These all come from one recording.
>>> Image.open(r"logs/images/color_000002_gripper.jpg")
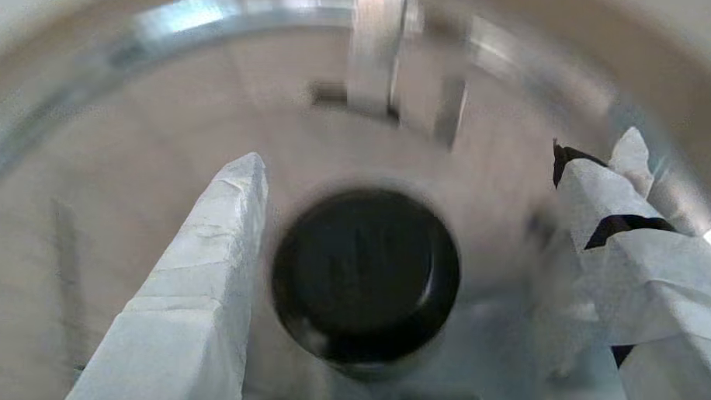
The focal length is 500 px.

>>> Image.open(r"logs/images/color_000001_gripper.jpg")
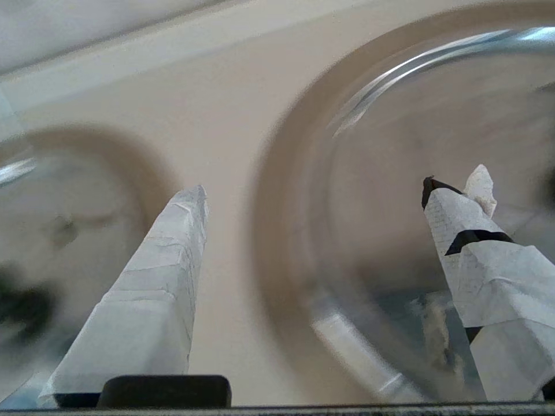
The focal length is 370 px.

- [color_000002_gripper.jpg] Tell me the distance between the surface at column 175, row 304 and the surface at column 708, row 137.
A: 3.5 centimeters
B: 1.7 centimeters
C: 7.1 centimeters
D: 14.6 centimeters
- D
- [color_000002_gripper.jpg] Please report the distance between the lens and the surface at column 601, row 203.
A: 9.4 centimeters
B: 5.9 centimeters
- A
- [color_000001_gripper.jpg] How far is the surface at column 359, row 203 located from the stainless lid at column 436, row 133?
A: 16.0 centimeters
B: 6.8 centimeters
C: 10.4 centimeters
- B
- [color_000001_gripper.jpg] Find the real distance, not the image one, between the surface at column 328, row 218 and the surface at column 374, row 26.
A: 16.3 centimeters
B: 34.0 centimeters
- A
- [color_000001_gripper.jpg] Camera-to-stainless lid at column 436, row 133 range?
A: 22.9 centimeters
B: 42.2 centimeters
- A
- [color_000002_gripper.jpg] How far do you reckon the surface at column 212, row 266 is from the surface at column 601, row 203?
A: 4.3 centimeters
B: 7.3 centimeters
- B
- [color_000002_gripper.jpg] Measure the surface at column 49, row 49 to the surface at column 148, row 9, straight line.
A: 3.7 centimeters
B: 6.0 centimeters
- A
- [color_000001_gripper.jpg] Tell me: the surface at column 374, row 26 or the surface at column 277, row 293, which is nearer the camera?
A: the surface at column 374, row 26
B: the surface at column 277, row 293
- B
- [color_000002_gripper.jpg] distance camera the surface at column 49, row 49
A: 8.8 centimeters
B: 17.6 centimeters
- B
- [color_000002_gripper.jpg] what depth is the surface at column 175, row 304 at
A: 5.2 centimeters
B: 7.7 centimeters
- B
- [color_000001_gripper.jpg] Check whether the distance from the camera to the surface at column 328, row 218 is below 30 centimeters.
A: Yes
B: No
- A
